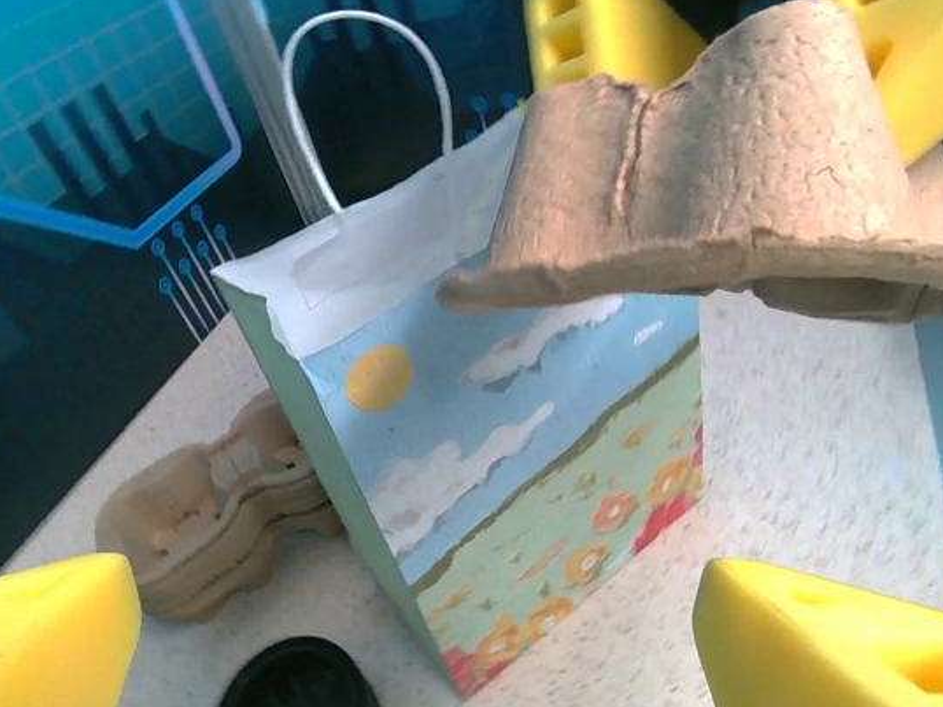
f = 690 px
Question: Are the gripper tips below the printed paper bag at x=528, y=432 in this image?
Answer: Yes.

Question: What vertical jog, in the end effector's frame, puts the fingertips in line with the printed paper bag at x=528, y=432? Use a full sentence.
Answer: The up/down offset of the printed paper bag at x=528, y=432 from the tool axis, in gripper coordinates, is 4.5 in down.

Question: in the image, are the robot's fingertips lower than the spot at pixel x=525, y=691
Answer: No.

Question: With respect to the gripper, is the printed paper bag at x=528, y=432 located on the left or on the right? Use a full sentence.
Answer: From the hand's current position, the printed paper bag at x=528, y=432 is to the right.

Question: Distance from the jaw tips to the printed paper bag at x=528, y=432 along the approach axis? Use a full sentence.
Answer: Along where the gripper points, the separation between its tips and the printed paper bag at x=528, y=432 is 8.1 in.

